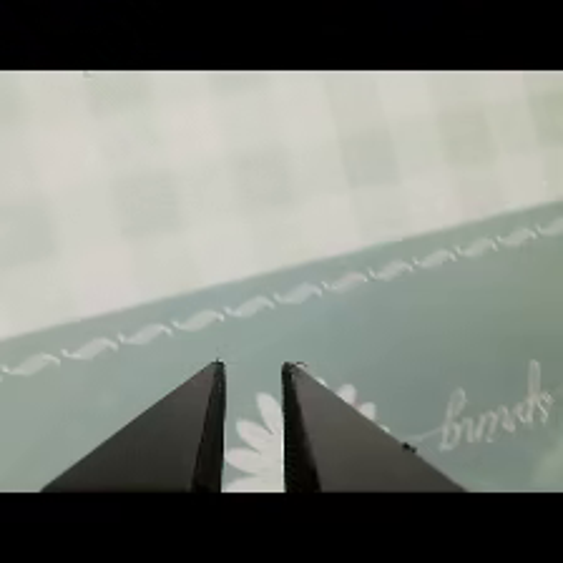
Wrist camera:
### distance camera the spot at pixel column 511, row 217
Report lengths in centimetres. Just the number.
44.8

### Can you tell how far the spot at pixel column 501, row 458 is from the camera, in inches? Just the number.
17.1

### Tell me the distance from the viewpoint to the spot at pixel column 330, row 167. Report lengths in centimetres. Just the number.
41.6

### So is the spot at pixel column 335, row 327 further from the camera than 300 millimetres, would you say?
yes

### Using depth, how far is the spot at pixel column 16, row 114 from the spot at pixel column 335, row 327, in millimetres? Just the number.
244

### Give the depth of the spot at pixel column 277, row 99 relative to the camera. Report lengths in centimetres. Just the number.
40.9

